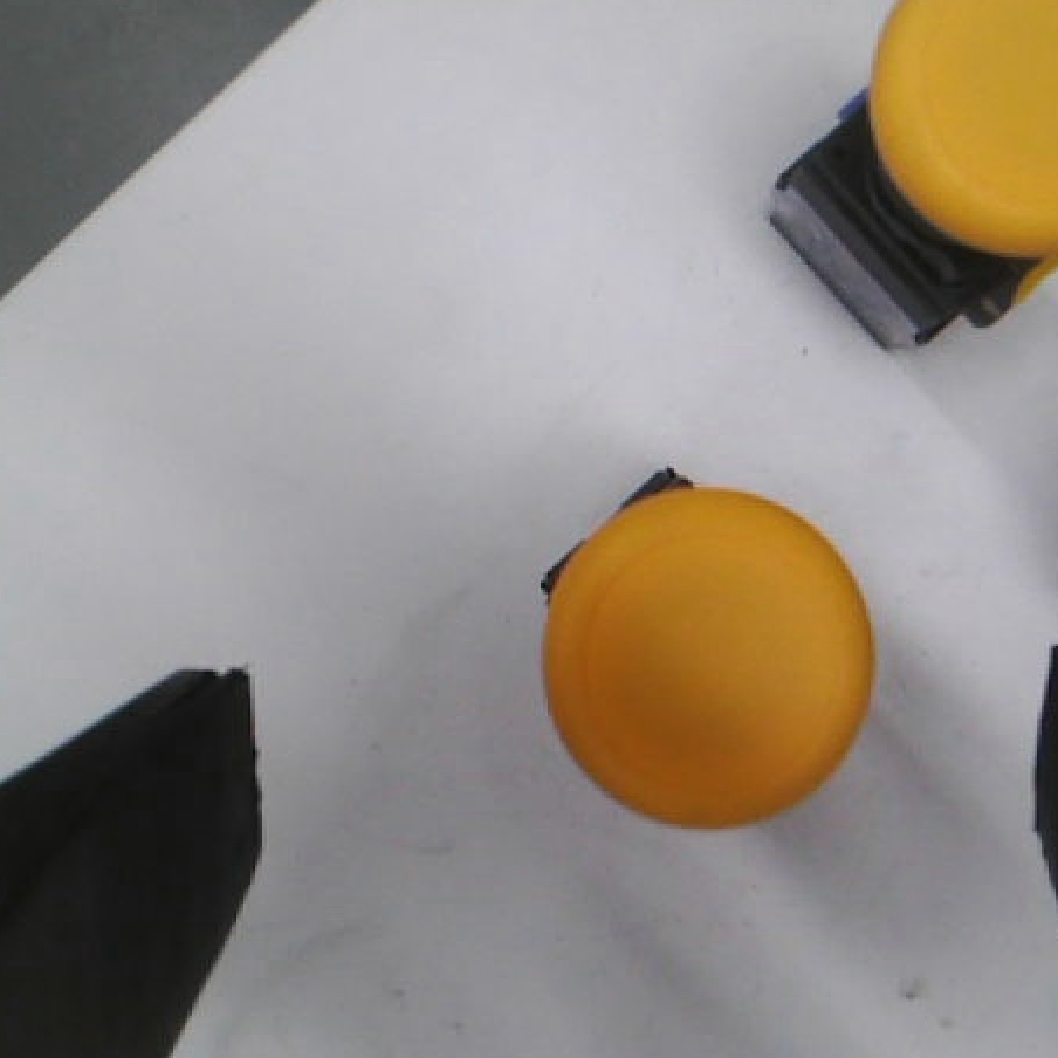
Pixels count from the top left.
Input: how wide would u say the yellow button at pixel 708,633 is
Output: 38mm
